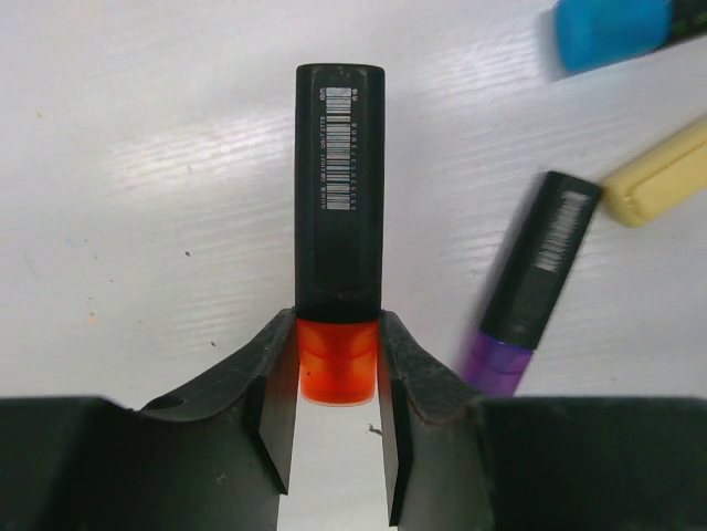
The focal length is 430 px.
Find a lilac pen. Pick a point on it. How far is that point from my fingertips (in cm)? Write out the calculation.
Where the fingertips would meet: at (339, 318), depth ≈ 14.9 cm
Lilac pen: at (550, 235), depth ≈ 17.1 cm
Ahead = object depth − fingertip depth = 17.1 − 14.9 = 2.2 cm
Right of the fingertips ≈ 8.3 cm
Down from the fingertips ≈ -3.1 cm
Distance = √(ahead² + right² + down²) = √(2.2² + 8.3² + (-3.1)²) = 9.1 cm
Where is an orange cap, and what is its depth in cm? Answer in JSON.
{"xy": [337, 353], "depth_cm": 13.9}
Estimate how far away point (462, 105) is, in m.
0.170
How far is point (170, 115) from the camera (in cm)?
17.5
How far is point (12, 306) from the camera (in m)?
0.203
